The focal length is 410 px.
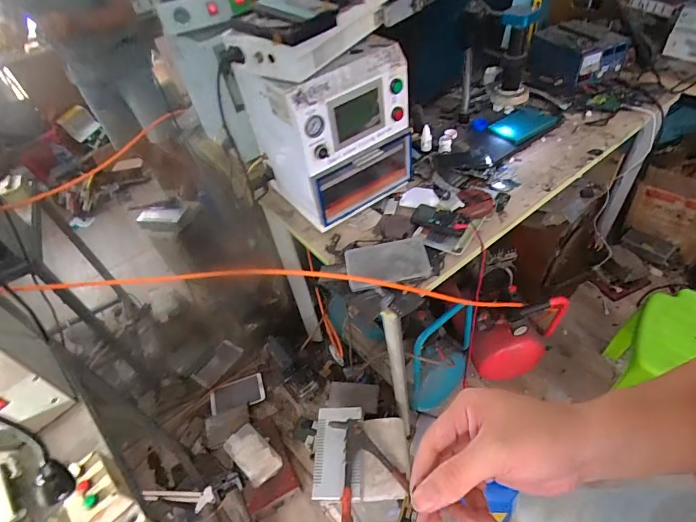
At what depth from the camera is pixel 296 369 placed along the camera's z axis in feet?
4.74

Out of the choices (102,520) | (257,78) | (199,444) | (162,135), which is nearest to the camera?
(102,520)

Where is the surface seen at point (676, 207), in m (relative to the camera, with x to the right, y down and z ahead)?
(1.213, -0.199, 1.505)

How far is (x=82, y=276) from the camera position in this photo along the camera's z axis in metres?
1.93

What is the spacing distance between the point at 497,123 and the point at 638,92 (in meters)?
0.45

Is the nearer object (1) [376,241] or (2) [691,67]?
(1) [376,241]

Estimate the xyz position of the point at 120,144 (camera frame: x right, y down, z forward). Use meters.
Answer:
(-1.318, -0.672, 2.360)

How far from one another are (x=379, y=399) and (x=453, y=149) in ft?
2.88

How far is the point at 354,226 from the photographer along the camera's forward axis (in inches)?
40.06

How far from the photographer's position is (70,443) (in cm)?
74.4

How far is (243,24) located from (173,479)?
1.38m

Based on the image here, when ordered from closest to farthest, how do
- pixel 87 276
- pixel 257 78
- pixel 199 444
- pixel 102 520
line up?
pixel 102 520 < pixel 257 78 < pixel 199 444 < pixel 87 276

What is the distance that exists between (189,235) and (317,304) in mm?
677

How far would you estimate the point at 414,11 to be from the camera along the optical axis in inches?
36.19

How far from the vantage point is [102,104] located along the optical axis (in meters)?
2.16

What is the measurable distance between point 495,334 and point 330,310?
565mm

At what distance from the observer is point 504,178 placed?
1044mm

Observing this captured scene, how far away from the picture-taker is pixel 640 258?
154.3 cm

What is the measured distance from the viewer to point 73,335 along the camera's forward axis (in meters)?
1.73

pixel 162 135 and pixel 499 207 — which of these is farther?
pixel 162 135

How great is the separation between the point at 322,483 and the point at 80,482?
0.50 metres

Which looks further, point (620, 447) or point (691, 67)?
point (691, 67)

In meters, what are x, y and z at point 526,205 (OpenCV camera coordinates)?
(0.428, -0.132, 0.974)
